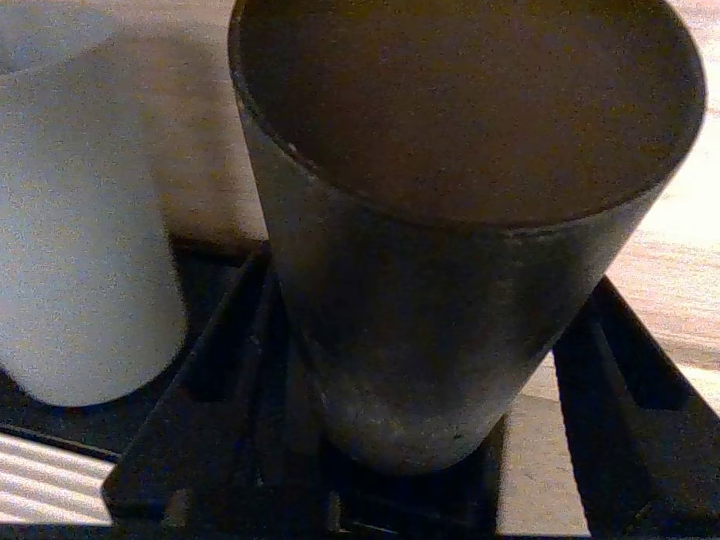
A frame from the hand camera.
**I want to know how far the white cup at (30,231) is from the camera. No need to be exact.**
0.12 m

**Judging by depth only, is the surface at (86,278) nearer to the viewer than the surface at (594,338)?**
no

**ok so the surface at (678,241) and the surface at (689,456), which one is further away from the camera in this shot**
the surface at (678,241)

**Is the surface at (691,516) nearer the camera than the surface at (168,192), or is it the reverse?**
the surface at (691,516)

**What is the distance between the camera and the surface at (649,292)? No need to be exact.**
0.22 m

**dist the surface at (691,516) to the white cup at (30,231)? No need to be exact.**
0.14 m

